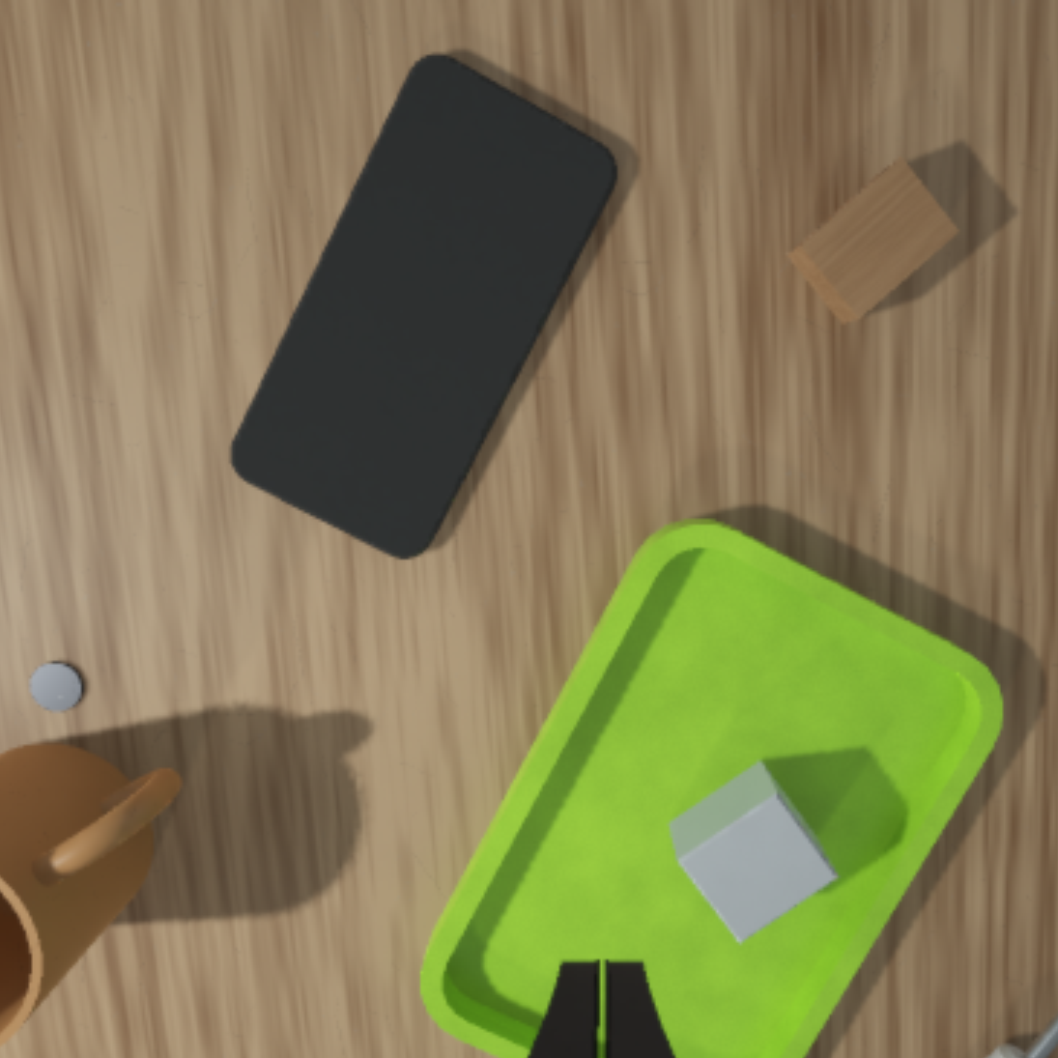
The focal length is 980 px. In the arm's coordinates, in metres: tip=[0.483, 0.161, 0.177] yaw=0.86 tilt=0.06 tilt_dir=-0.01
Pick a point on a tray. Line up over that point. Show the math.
Tray: at (656, 743)
Where the gripper would land: (586, 682)
Gap right in the image ≈ 0.026 m
Gap up in the image ≈ -0.029 m
Image right, in the arm's axes = (cos(yaw), sin(yaw)) = (cos(0.86), sin(0.86)) = (0.652, 0.758)
Image up, in the arm's axes = (-sin(yaw), cos(yaw)) = (-0.758, 0.652)
Move = gap right · image right + gap up · image up = 0.026 · (0.652, 0.758) + (-0.029) · (-0.758, 0.652) = (0.039, 0.001) m
New position = tip + move = (0.483, 0.161) + (0.039, 0.001) = (0.522, 0.162) m
Distance to move = √(0.039² + 0.001²) = 0.039 m
Lined up to begin with (within 0.02 m)? 0.039 ≥ 0.02, so no
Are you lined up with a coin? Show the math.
Coin: at (56, 685)
Where the gripper would land: (586, 682)
Gap right in the image ≈ -0.193 m
Gap up in the image ≈ -0.005 m
Image right, in the arm's axes = (cos(yaw), sin(yaw)) = (cos(0.86), sin(0.86)) = (0.652, 0.758)
Image up, in the arm's axes = (-sin(yaw), cos(yaw)) = (-0.758, 0.652)
Move = gap right · image right + gap up · image up = -0.193 · (0.652, 0.758) + (-0.005) · (-0.758, 0.652) = (-0.122, -0.150) m
New position = tip + move = (0.483, 0.161) + (-0.122, -0.150) = (0.361, 0.011) m
Distance to move = √((-0.122)² + (-0.150)²) = 0.193 m
Lined up (within 0.02 m)? 0.193 ≥ 0.02, so no
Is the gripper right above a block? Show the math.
Block: at (749, 853)
Where the gripper would land: (586, 682)
Gap right in the image ≈ 0.056 m
Gap up in the image ≈ -0.057 m
Image right, in the arm's axes = (cos(yaw), sin(yaw)) = (cos(0.86), sin(0.86)) = (0.652, 0.758)
Image up, in the arm's axes = (-sin(yaw), cos(yaw)) = (-0.758, 0.652)
Move = gap right · image right + gap up · image up = 0.056 · (0.652, 0.758) + (-0.057) · (-0.758, 0.652) = (0.080, 0.005) m
New position = tip + move = (0.483, 0.161) + (0.080, 0.005) = (0.563, 0.166) m
Distance to move = √(0.080² + 0.005²) = 0.080 m
Lined up (within 0.02 m)? 0.080 ≥ 0.02, so no
